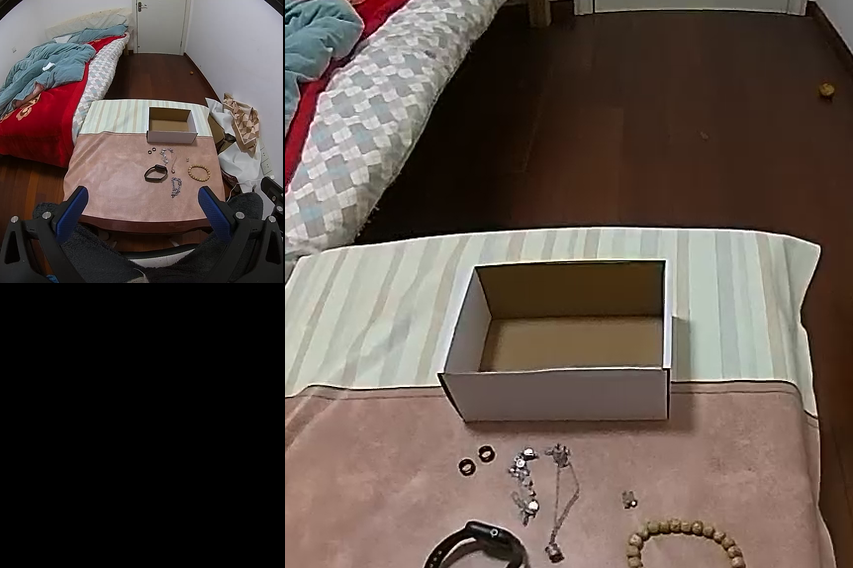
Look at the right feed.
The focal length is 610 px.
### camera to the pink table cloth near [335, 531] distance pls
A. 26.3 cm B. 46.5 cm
B

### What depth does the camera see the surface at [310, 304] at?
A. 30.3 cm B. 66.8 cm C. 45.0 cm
B

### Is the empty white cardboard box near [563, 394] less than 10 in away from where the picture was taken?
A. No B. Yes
A

